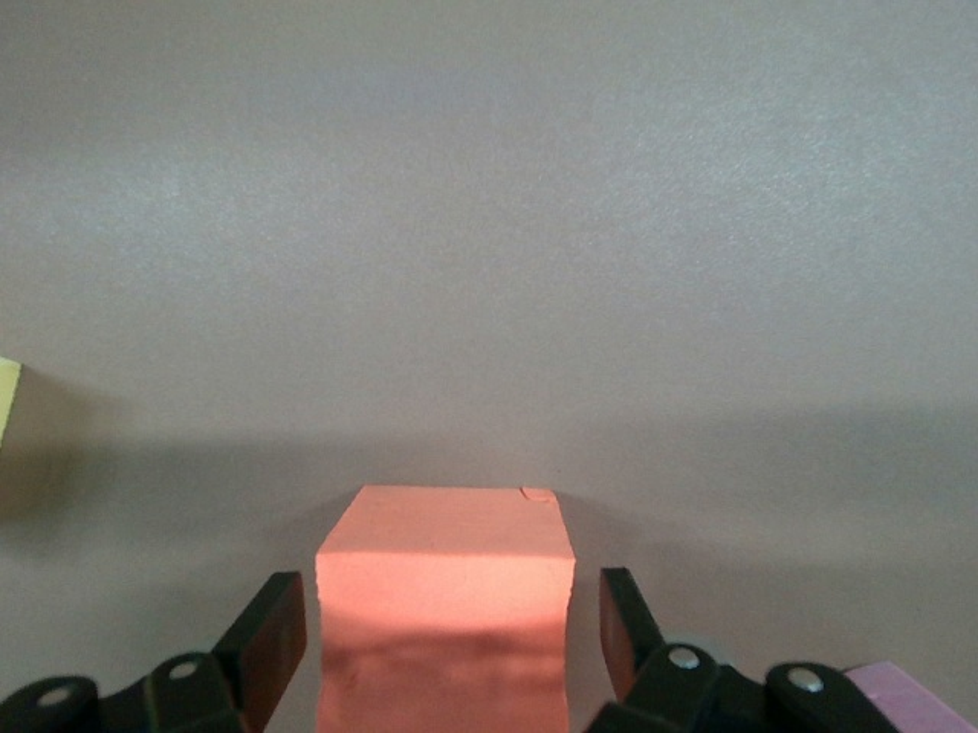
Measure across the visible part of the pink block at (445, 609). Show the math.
Actual size ~ 5.8 cm
Edge pixels: (321, 609), (566, 609)
Size in pixels = 566 - 321 = 245 px
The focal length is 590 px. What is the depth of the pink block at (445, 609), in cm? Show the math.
Distance = focal length * actual size / size in pixels = 590 * 5.8 / 245 = 14.0 cm
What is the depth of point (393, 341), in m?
0.195
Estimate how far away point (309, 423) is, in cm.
19.7
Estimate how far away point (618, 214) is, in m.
0.190
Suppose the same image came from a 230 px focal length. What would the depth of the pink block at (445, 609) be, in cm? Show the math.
Distance = focal length * actual size / size in pixels = 230 * 5.8 / 245 = 5.4 cm
